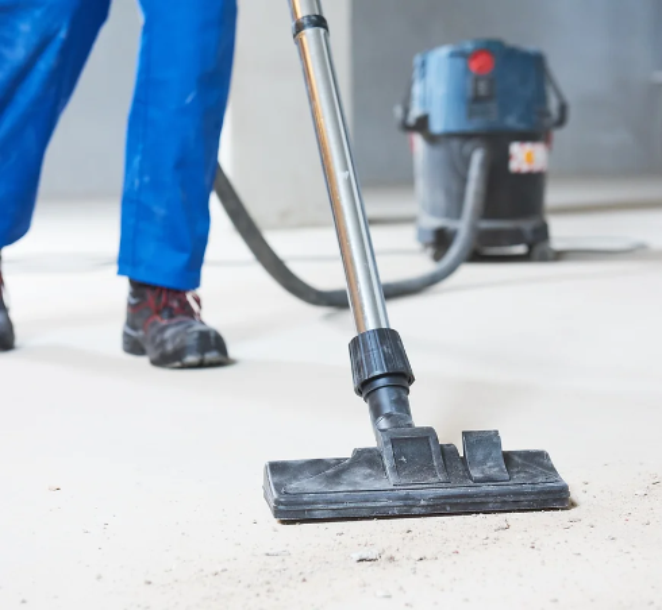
Set the gripper width for the work boot at pixel (170, 329): how wide is it in m?
About 0.12 m.
The plastic hose connector — how wide is it in reality in m?
About 0.07 m.
Edge to edge, how wide is the vacuum cleaner at pixel (493, 118) in m?
About 0.36 m.
which one is more distant the vacuum cleaner at pixel (493, 118) or the plastic hose connector
The vacuum cleaner.
